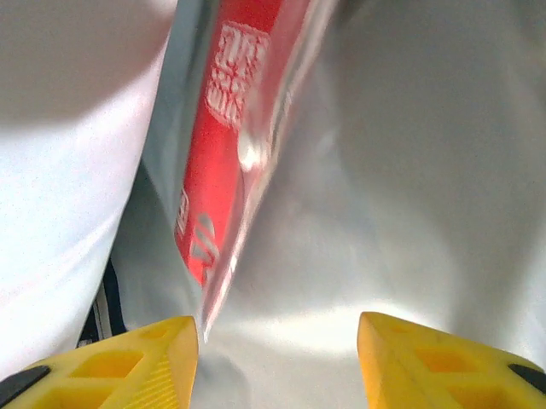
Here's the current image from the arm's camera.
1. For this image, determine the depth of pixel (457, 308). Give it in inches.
4.8 inches.
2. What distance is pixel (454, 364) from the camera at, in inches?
2.8 inches.
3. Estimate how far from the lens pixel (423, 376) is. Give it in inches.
2.4 inches.
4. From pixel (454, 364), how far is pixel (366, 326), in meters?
0.021 meters.
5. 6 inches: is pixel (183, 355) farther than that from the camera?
No.
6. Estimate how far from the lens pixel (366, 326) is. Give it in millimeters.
86 millimeters.
